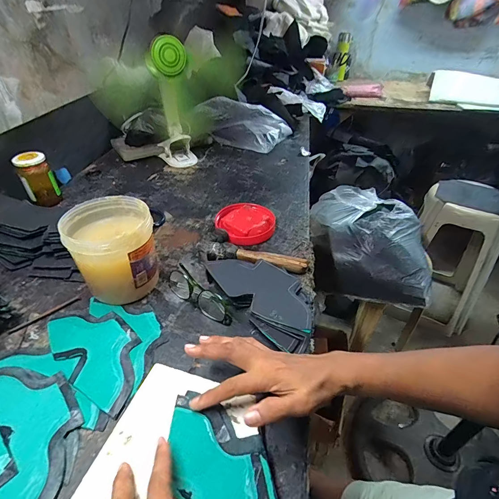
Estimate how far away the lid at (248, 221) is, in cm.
63.3
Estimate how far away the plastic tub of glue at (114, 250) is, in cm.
47.7
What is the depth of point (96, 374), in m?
0.41
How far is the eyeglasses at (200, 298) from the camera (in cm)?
48.4
